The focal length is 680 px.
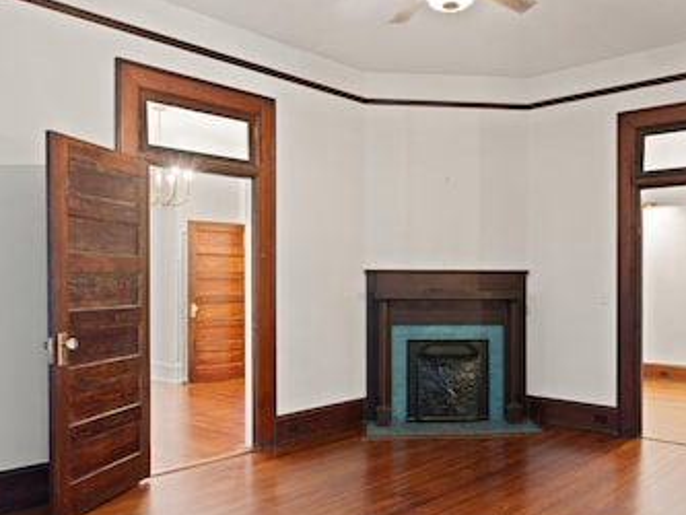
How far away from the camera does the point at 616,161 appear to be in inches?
214

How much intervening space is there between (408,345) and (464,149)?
1831 mm

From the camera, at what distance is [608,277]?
5.48 m

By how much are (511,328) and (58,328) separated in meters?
3.68

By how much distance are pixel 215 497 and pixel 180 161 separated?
89.5 inches

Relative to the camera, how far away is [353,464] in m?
4.75

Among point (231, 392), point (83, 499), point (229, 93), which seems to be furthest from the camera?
point (231, 392)

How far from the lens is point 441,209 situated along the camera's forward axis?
607 cm

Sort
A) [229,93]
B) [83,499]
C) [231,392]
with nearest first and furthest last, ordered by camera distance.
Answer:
[83,499], [229,93], [231,392]

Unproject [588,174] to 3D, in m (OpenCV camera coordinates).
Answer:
(2.12, -0.72, 5.64)

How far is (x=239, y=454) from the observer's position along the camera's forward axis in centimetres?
516

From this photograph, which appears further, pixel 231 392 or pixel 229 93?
pixel 231 392

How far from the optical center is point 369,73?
20.2 ft

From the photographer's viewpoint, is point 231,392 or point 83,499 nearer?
point 83,499

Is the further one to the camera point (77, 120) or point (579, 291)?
point (579, 291)

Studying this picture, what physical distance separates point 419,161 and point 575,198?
56.4 inches

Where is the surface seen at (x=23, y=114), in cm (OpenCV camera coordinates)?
(-179, -81, 423)

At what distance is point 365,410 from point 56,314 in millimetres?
3016

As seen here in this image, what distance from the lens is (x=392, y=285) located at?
6.02 metres

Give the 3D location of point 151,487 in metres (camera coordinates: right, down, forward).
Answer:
(-1.18, 1.45, 4.43)

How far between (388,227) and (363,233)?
9.0 inches

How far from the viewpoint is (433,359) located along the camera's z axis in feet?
19.5

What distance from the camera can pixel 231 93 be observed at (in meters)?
5.21
